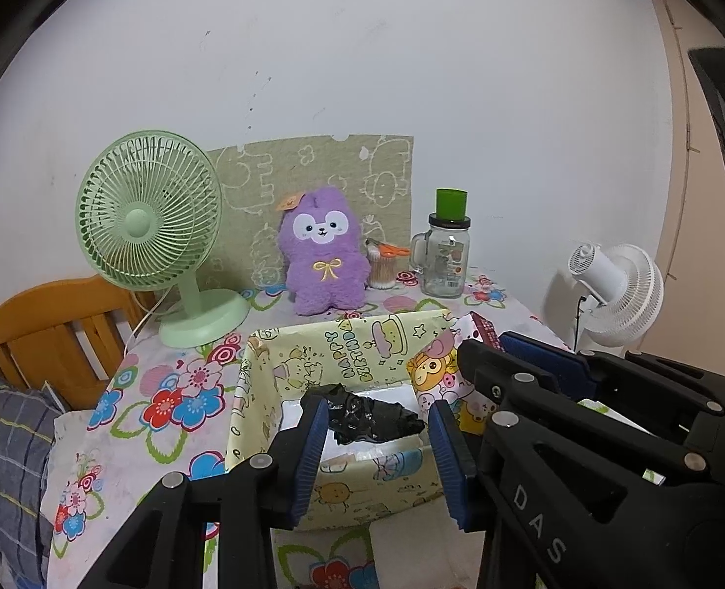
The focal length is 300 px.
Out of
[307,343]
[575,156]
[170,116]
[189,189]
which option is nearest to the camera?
[307,343]

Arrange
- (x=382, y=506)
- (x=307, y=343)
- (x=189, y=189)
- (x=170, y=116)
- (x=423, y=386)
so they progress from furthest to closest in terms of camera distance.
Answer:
(x=170, y=116) > (x=189, y=189) > (x=307, y=343) > (x=382, y=506) > (x=423, y=386)

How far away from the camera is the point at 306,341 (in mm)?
274

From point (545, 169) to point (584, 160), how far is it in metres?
0.166

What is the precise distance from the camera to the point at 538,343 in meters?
0.116

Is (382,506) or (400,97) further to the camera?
(400,97)

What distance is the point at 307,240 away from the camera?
474mm

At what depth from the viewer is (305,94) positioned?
45.5 cm

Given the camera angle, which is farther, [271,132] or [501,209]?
[501,209]

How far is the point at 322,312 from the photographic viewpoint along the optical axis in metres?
0.490

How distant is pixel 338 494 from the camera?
148 mm

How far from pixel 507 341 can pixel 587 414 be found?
73 millimetres

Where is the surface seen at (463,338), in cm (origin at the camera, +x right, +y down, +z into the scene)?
(4.8, 2.1, 13.8)

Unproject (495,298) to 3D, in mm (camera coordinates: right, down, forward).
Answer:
(245, 3, 523)

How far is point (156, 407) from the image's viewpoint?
0.297m

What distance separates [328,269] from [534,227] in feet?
1.768

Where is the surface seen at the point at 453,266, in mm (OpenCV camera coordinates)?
(155, -49, 498)

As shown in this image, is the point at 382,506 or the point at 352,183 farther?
the point at 352,183

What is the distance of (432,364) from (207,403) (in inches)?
11.44

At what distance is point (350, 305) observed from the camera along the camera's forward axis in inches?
19.24

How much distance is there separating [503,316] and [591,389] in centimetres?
40.6

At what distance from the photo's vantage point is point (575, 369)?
0.307 feet

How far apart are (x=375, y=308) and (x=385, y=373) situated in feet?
0.671
